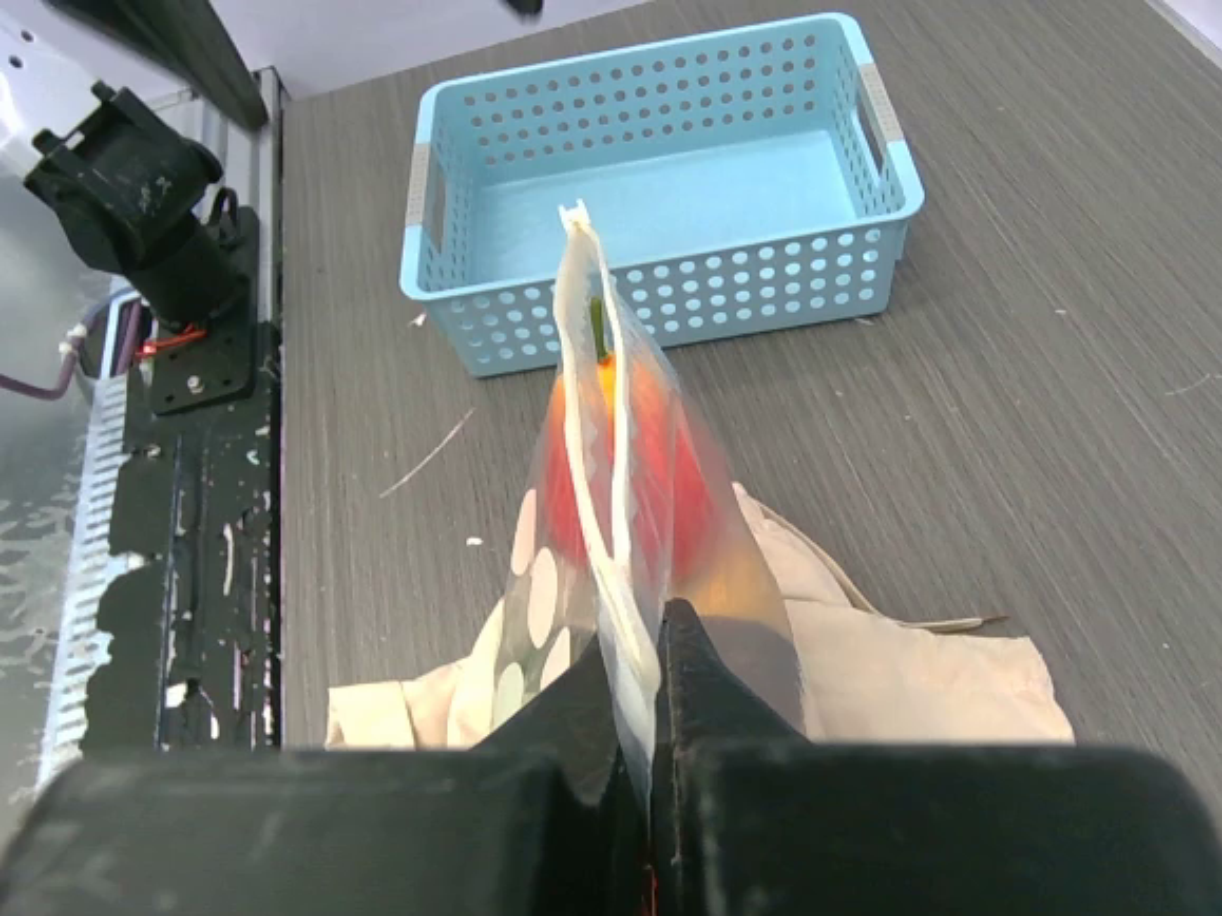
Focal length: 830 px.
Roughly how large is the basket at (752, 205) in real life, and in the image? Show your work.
True span: about 29.4 cm
Edge pixels: (406, 236), (908, 154)
Span in the image = sqrt((908 - 406)^2 + (236 - 154)^2) = 509 px
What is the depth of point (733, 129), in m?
0.608
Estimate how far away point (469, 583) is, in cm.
45.9
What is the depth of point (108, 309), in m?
0.622
